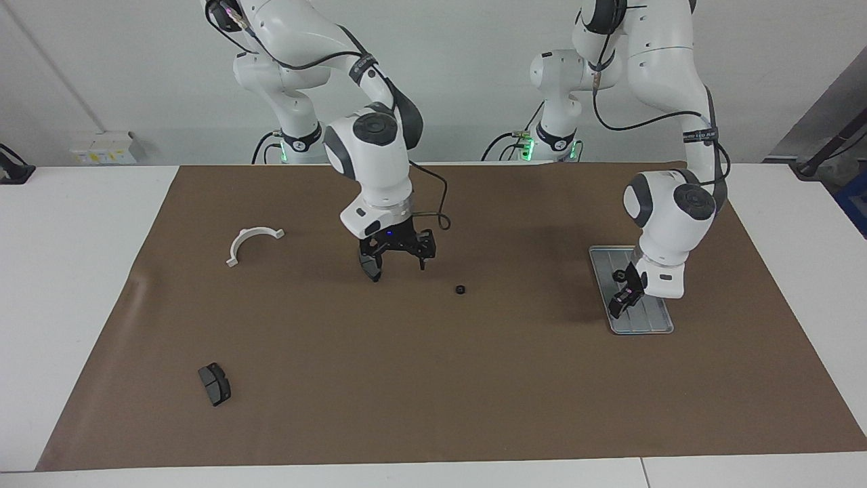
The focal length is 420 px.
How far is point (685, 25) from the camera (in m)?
0.718
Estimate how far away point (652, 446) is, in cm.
80.2
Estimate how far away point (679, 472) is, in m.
0.780
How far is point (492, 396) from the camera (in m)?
0.851
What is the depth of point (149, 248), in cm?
104.5
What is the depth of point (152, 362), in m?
0.878
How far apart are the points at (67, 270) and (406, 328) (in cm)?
83.3
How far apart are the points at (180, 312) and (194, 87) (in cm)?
115.9
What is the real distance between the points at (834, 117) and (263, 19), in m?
2.889
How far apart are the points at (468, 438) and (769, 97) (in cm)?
206.3
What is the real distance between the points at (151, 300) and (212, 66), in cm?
107.4
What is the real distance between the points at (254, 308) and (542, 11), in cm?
139.4
